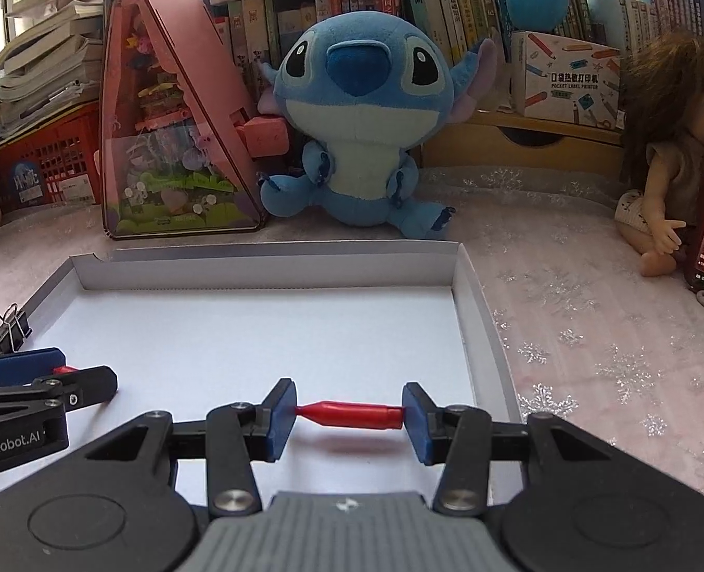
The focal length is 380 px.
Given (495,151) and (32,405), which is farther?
(495,151)

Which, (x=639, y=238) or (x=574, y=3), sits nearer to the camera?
(x=639, y=238)

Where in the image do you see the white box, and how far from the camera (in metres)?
(276, 264), 0.248 metres

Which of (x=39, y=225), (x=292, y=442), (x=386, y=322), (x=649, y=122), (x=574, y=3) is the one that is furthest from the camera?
(x=39, y=225)

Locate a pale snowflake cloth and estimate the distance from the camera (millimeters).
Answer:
(614, 370), 183 millimeters

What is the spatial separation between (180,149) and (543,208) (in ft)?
1.128

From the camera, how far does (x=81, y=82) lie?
327 millimetres

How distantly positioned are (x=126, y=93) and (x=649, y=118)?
0.472 meters

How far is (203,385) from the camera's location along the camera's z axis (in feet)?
0.619

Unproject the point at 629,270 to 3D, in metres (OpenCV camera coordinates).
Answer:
(0.230, -0.014, 0.262)

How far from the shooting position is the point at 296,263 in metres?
0.248

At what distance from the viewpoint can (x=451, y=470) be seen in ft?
0.216

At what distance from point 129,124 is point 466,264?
31.4cm

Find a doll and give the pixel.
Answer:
(676, 173)

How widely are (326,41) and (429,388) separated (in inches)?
9.66

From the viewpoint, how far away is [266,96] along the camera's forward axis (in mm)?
329

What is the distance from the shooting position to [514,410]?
5.15 inches

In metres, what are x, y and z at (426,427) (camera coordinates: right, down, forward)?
(0.020, 0.037, 0.097)

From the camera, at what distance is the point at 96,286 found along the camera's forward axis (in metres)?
0.263

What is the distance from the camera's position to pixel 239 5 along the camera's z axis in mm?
333
